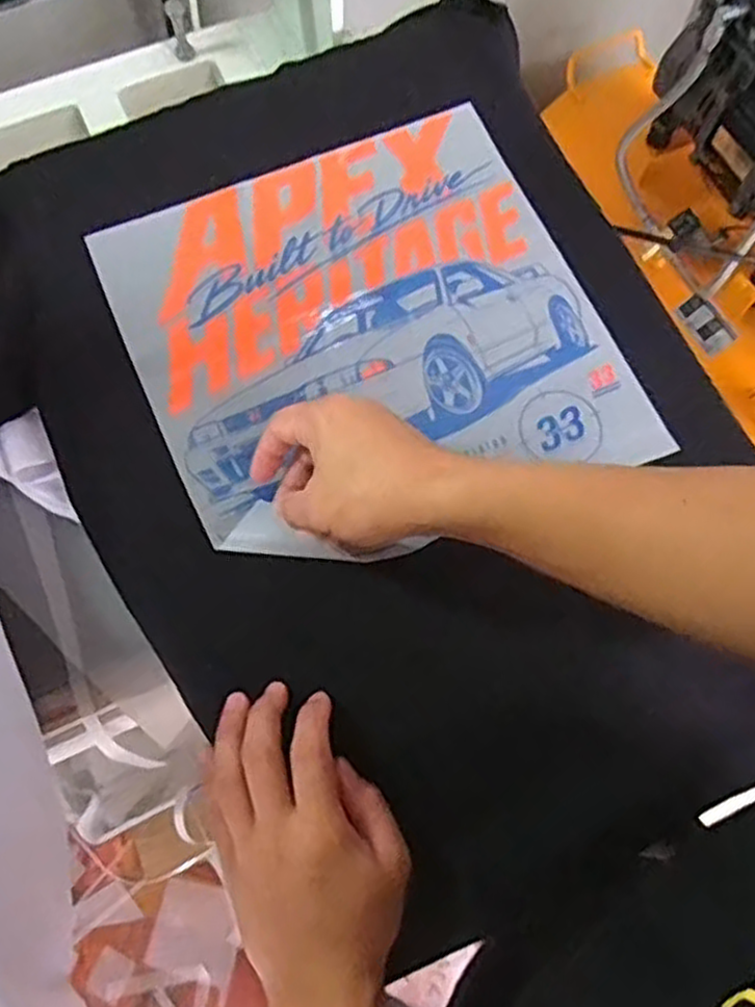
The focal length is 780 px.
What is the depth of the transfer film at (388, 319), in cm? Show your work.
Edge pixels: (159, 428), (576, 278)
Physical size ≈ 30.4 cm
Size in the image = √((576 - 159)² + (428 - 278)²) = 443 px
Depth = focal length × physical size / size in the image = 780 × 30.4 / 443 = 53.5 cm
